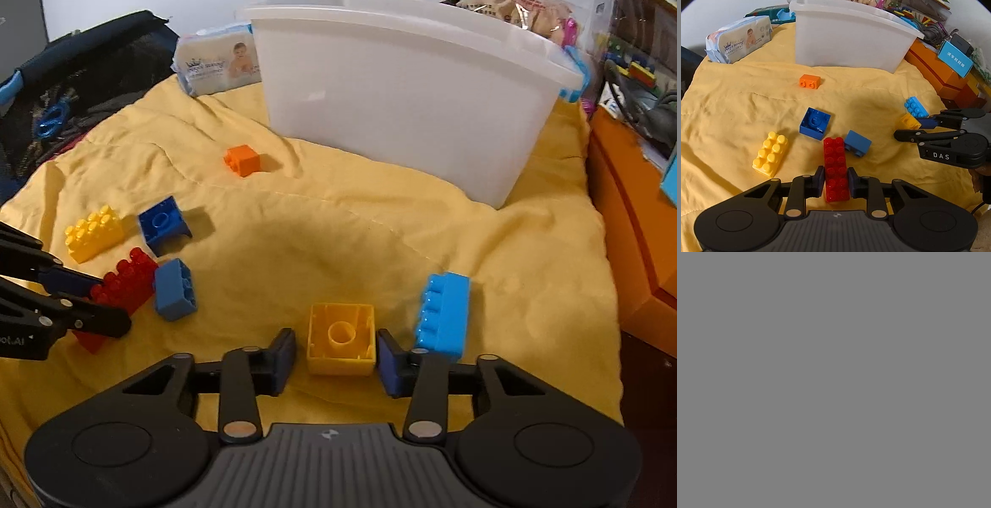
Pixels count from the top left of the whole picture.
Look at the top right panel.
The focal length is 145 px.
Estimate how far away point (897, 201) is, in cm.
7.7
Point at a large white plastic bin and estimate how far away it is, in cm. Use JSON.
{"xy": [847, 37], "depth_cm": 21.0}
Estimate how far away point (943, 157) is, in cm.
12.6
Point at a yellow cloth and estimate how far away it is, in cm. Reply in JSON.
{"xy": [739, 100], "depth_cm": 18.4}
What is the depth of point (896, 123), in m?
0.221
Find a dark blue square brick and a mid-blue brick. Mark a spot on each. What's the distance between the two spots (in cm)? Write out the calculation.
Dark blue square brick: pixel (815, 125), depth ≈ 17.6 cm
Mid-blue brick: pixel (857, 143), depth ≈ 17.1 cm
Gap across the image ≈ 5.5 cm
Depth gap = 17.6 - 17.1 = 0.5 cm
Straight-line distance = √(gap across the image² + depth gap²) = √(5.5² + 0.5²) = 5.5 cm
